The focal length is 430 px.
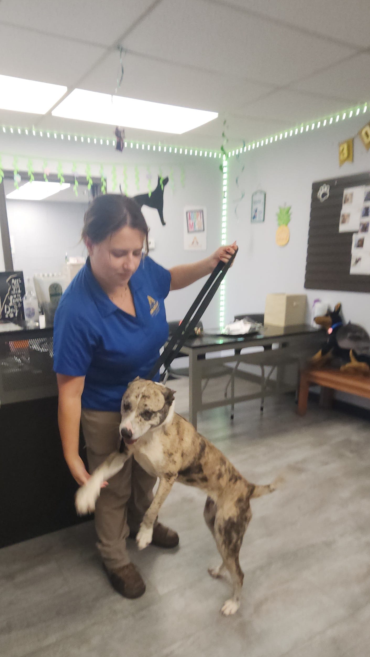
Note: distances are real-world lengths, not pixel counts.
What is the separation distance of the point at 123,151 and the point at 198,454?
12.8ft

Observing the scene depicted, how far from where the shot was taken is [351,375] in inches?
141

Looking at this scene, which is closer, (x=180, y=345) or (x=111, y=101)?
(x=180, y=345)

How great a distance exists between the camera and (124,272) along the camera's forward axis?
54.0 inches

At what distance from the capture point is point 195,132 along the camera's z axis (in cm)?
416

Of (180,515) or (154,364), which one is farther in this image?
(180,515)

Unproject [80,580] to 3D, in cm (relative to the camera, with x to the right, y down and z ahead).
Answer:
(-46, 111, 171)

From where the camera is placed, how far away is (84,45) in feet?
8.06

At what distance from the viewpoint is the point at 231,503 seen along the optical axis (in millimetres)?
1472

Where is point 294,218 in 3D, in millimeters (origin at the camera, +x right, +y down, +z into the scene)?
(1030, -1000, 4390)

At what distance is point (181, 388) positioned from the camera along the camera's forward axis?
4.57 metres

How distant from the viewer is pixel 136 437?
1197 mm

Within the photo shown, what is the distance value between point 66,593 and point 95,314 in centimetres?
120

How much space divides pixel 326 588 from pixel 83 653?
1.04m

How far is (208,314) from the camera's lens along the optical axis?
17.8 ft

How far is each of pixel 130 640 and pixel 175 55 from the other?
9.55ft

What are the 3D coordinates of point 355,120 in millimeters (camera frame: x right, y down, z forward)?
(1322, -1589, 3790)

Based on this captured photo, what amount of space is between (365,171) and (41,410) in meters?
3.19

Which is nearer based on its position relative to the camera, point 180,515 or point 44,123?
point 180,515

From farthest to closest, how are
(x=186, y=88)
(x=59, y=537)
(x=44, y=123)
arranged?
(x=44, y=123), (x=186, y=88), (x=59, y=537)

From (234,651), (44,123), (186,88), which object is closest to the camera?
(234,651)

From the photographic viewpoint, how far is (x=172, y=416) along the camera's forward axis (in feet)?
4.43

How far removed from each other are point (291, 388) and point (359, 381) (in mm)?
582
